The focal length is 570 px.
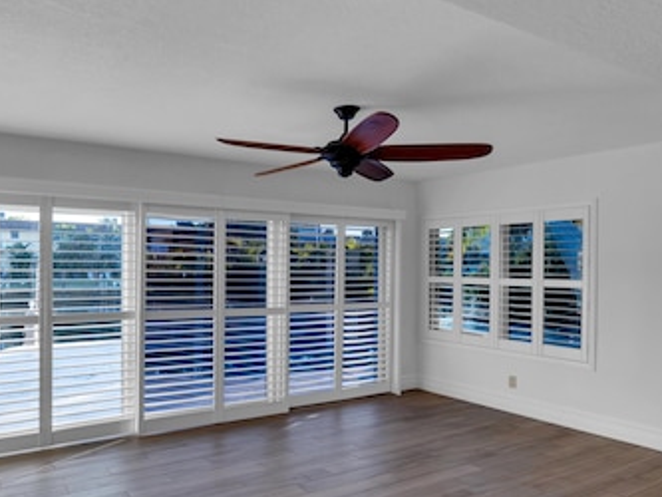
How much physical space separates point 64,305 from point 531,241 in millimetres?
4091

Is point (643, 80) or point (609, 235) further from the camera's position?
point (609, 235)

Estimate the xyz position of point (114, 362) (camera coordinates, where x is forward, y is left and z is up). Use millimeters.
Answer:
(4282, 1729, -907)

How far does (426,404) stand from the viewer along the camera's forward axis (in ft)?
18.9

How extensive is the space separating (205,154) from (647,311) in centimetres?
366

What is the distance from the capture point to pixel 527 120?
154 inches

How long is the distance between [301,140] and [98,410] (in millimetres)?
2604

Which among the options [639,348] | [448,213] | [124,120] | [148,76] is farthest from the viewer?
[448,213]

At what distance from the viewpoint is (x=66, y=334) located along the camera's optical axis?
4.04 meters

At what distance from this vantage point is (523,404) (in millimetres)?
5494

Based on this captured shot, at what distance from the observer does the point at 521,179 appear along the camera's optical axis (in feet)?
18.3

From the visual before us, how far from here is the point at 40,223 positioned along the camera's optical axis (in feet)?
12.9

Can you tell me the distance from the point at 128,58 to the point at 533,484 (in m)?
3.48

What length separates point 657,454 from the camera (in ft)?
15.0

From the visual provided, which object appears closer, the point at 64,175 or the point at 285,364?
the point at 64,175

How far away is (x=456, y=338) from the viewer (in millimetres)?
6115

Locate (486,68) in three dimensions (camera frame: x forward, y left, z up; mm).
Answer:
(2888, -713, 857)

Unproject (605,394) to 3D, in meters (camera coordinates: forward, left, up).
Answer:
(4.98, -2.17, -1.19)

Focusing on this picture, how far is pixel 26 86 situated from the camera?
9.42 ft

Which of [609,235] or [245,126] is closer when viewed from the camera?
[245,126]

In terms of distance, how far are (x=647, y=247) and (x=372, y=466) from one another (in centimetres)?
271

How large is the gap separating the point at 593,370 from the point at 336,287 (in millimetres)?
2296

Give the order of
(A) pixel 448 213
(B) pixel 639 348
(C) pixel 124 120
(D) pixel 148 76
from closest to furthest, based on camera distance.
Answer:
(D) pixel 148 76 → (C) pixel 124 120 → (B) pixel 639 348 → (A) pixel 448 213
